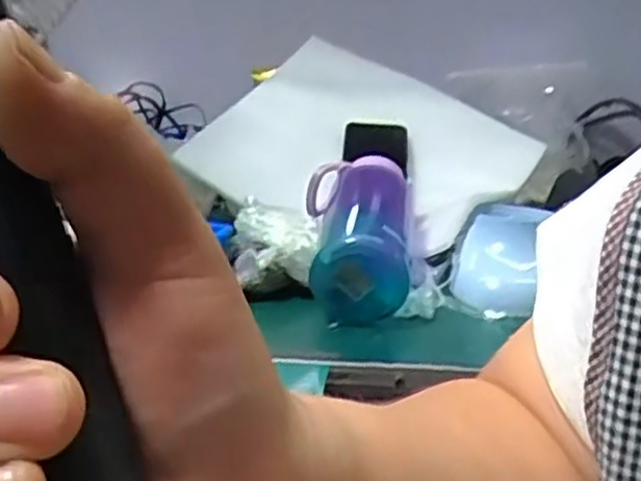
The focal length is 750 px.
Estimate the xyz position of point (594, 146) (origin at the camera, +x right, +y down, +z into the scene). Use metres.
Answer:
(0.394, -0.135, 1.058)

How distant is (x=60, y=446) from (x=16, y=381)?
0.013 m

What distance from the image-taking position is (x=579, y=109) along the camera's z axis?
1049 millimetres

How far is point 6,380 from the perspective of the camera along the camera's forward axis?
0.402ft

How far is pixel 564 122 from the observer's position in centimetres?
103.1

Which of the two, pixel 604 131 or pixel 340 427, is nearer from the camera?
pixel 340 427

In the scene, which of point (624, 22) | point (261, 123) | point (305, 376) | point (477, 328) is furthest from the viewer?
point (624, 22)

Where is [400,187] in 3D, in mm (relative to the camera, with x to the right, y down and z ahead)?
(83, -55, 776)

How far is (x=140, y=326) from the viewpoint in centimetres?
15.1

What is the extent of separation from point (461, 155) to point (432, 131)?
53 mm

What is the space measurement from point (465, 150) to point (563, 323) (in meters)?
0.674

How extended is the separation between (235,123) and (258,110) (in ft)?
0.119

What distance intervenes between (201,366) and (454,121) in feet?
2.727

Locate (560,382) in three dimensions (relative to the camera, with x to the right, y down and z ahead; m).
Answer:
(0.090, 0.054, 0.278)

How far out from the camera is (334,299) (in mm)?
686

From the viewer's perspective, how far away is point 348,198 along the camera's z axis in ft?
2.447

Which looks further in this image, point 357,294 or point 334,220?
point 334,220

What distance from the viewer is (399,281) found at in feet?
2.154

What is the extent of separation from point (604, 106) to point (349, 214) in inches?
20.51

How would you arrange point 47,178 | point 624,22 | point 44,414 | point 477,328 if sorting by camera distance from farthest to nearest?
point 624,22 → point 477,328 → point 47,178 → point 44,414

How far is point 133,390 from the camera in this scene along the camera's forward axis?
150mm

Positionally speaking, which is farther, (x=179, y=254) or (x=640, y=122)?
(x=640, y=122)

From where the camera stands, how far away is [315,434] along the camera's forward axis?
17.7cm
